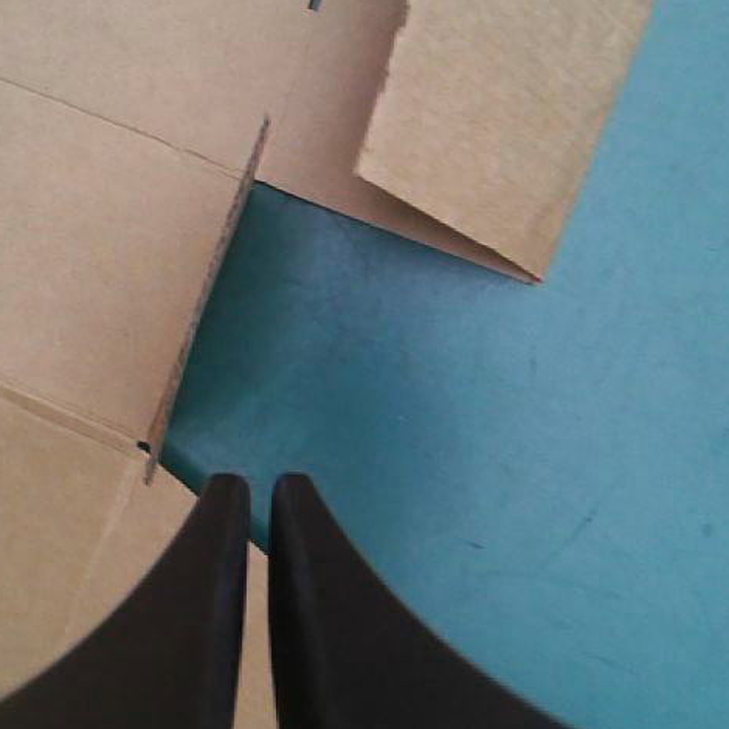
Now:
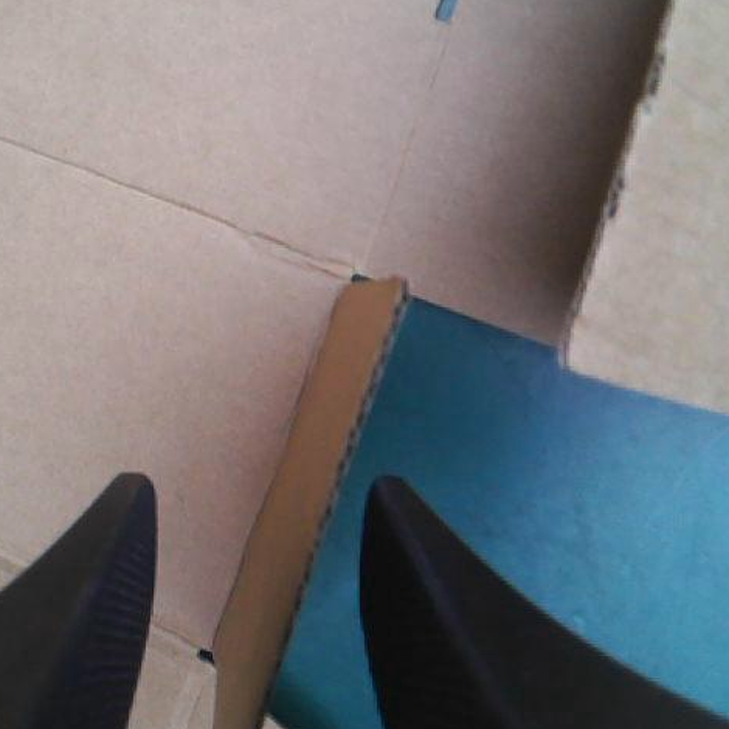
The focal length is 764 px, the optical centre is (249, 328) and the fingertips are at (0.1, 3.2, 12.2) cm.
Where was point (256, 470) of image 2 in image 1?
[182, 315]
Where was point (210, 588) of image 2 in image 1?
[147, 397]
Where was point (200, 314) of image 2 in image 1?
[143, 205]
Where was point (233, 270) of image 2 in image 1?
[168, 175]
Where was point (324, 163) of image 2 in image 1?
[234, 102]
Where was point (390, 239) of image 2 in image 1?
[277, 155]
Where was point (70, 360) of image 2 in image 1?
[45, 238]
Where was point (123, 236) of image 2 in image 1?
[88, 150]
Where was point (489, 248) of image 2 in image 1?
[340, 160]
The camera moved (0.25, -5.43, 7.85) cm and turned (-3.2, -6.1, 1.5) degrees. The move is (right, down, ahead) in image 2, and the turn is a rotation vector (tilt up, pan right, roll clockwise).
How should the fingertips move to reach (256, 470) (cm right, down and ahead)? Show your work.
Same point in image 1: (182, 315)
Lens distortion: small
Without the rotation = (182, 315) rotated by (3.2, 6.1, -1.5) degrees = (263, 273)
Disparity in y = 273 − 470 = -197 px
Pixels from centre = 273 − 328 = -55 px
Depth = (focal length × move down − pixels from centre × move ahead) / disparity = (764 × (-5.43) − (-55) × 7.85) / (-197) = (-4148.52 − (-431.75)) / (-197) = -3716.77 / (-197) = 18.9 cm
Right of the camera = (x − centre x) × depth / focal length = (256 − 249) × 18.9 / 764 = 0.2 cm
Down from the camera = (y − centre y) × depth / focal length = (470 − 328) × 18.9 / 764 = 3.5 cm
From the fingertips = (right, down, depth) − fingertips = (0.2, 3.5, 18.9) − (0.1, 3.2, 12.2) = (0.1, 0.3, 6.7) cm
If I closed now, would that point be between the fingertips? no
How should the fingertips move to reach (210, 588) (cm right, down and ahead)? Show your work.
Same point in image 1: (147, 397)
Lens distortion: small
Without the rotation = (147, 397) rotated by (3.2, 6.1, -1.5) degrees = (230, 355)
Disparity in y = 355 − 588 = -233 px
Pixels from centre = 355 − 328 = 27 px
Depth = (focal length × move down − pixels from centre × move ahead) / disparity = (764 × (-5.43) − 27 × 7.85) / (-233) = (-4148.52 − 211.95) / (-233) = -4360.47 / (-233) = 18.7 cm
Right of the camera = (x − centre x) × depth / focal length = (210 − 249) × 18.7 / 764 = -1.0 cm
Down from the camera = (y − centre y) × depth / focal length = (588 − 328) × 18.7 / 764 = 6.4 cm
From the fingertips = (right, down, depth) − fingertips = (-1.0, 6.4, 18.7) − (0.1, 3.2, 12.2) = (-1.1, 3.2, 6.5) cm
If I closed now, would that point be between the fingertips? no
